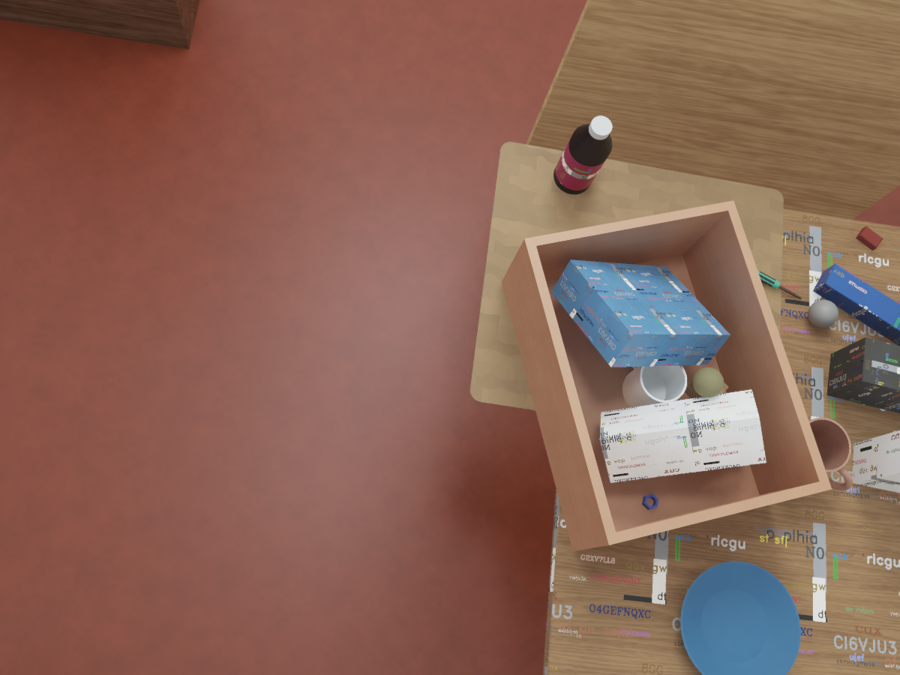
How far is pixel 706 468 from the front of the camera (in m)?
1.161

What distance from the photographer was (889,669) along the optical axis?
124.1 cm

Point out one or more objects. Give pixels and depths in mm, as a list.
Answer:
- plate [740, 622]: 1230 mm
- ball [708, 382]: 1164 mm

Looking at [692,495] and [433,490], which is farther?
[433,490]

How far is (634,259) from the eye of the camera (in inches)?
52.57

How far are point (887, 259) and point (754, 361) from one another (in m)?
0.375

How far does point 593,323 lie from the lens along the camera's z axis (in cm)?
116.4

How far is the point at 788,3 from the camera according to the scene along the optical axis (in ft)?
4.648

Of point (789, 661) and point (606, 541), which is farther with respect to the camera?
point (789, 661)

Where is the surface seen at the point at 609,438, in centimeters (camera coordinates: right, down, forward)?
(20.8, 13.1, 116.5)

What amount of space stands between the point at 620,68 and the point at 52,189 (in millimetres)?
1405

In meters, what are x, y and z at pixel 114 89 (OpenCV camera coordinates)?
(-0.855, -0.632, 2.277)

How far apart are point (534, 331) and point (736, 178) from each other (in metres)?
0.991

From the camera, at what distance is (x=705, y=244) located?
1294 millimetres

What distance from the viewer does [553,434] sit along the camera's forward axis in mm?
1210

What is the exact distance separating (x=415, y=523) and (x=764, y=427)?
3.392ft

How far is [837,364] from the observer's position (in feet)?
4.369

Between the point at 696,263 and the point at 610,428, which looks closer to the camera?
the point at 610,428
